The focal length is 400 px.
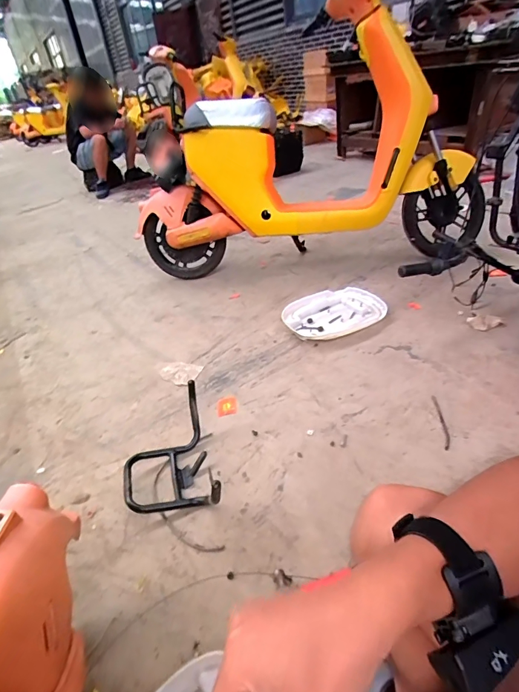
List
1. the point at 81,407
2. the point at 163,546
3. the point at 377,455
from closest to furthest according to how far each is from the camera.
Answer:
1. the point at 163,546
2. the point at 377,455
3. the point at 81,407

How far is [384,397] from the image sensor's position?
108.4cm

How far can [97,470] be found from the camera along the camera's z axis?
3.286 feet

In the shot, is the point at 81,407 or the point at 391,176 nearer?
the point at 81,407

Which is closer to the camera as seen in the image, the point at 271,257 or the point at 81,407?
the point at 81,407

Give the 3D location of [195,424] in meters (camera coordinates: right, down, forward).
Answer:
(-0.166, 0.202, 1.034)

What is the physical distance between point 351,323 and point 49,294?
141.9 cm

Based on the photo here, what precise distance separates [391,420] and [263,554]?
45.4cm

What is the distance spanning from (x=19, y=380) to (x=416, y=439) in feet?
4.154

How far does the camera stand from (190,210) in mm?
1642

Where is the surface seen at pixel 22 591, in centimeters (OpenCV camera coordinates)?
(-26.4, 27.5, 44.8)

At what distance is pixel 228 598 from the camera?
2.395 feet

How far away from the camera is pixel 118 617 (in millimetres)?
727

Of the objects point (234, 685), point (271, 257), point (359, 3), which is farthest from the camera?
point (271, 257)

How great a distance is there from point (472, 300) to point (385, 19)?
961mm

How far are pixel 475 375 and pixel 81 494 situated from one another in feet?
3.491

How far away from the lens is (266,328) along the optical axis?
1.424 m

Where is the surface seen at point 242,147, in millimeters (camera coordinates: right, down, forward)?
(-65, -743, 1505)

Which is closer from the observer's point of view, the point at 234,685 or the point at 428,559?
the point at 234,685

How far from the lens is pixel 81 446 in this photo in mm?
1077

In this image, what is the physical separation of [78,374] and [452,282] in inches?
52.90

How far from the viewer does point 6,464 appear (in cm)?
108.0

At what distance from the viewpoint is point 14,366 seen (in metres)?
1.454
